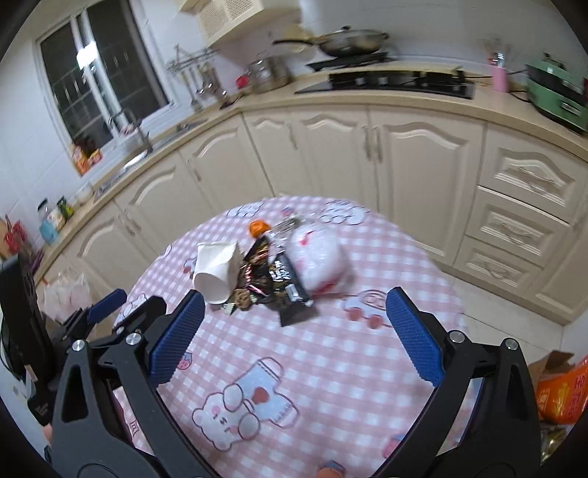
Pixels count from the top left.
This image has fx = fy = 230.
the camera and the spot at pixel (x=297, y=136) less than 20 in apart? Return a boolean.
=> false
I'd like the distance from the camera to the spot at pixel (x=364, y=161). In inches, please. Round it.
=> The spot at pixel (x=364, y=161) sits about 33 in away.
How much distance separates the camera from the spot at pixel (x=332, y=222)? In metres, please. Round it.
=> 0.36 m.
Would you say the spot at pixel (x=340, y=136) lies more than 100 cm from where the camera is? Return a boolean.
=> false
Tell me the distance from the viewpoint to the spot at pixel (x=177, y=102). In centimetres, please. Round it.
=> The depth is 138 cm.
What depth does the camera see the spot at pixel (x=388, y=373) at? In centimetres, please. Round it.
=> I'd estimate 18 cm.
